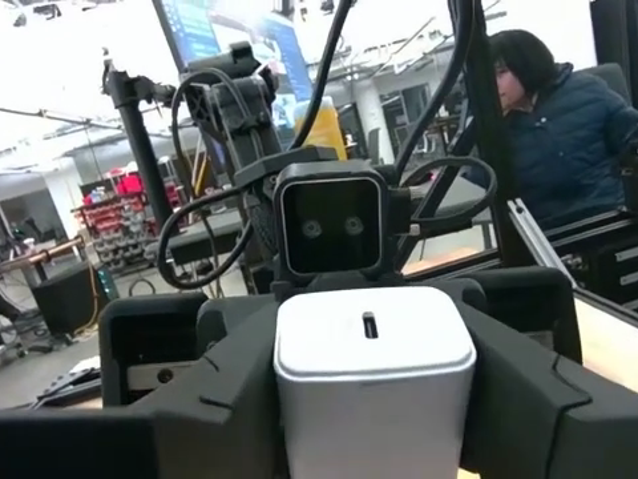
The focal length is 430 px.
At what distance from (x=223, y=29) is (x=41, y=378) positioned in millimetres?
3341

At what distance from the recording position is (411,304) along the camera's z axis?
0.084 meters

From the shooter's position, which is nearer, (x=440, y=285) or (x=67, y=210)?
(x=440, y=285)

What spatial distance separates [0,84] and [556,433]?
16.978 ft

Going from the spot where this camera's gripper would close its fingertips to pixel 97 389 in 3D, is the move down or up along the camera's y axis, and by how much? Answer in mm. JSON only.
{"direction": "down", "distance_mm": 194}

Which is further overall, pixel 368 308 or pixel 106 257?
pixel 106 257

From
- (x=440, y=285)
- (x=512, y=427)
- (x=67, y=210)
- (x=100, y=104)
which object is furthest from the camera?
(x=67, y=210)

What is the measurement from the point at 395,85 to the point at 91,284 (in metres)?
3.733

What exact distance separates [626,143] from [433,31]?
444.1 centimetres

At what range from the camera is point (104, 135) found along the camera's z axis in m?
4.923

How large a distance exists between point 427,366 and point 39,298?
15.141 feet

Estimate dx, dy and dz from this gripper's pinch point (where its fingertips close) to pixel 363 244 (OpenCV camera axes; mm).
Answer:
(7, -18, 80)

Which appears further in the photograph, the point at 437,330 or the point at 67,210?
the point at 67,210

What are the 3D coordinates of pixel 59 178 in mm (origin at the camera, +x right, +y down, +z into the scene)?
(-2902, -676, 4868)

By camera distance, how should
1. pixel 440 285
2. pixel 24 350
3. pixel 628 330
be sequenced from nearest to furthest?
pixel 440 285
pixel 628 330
pixel 24 350

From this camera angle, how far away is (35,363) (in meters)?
3.654

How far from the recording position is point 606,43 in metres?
3.100

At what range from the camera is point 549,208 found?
119.8cm

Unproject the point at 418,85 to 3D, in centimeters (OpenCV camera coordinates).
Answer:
(108.6, -167.6, 467.8)

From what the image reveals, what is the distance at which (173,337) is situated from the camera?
0.538ft

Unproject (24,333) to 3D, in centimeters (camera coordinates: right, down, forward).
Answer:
(-273.8, 87.3, 404.0)

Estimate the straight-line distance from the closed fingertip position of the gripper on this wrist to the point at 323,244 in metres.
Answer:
0.082

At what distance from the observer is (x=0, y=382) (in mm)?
3419

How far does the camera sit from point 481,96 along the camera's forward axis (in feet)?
1.902

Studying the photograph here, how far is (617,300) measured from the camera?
24.83 inches

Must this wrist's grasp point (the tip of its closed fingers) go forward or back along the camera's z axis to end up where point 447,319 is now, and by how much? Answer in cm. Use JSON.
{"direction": "back", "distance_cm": 2.9}

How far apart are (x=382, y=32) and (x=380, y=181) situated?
483.6 cm
